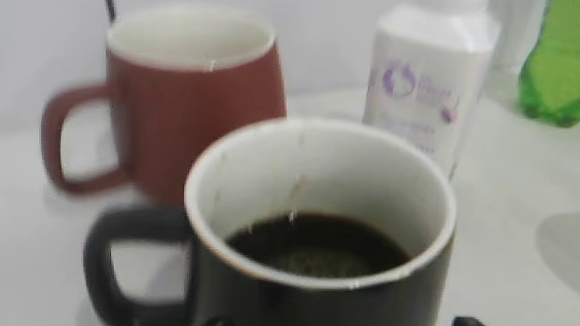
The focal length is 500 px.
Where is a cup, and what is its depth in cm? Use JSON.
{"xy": [195, 69], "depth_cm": 21.5}
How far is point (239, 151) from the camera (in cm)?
17.2
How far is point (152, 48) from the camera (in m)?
0.263
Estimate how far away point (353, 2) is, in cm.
36.0
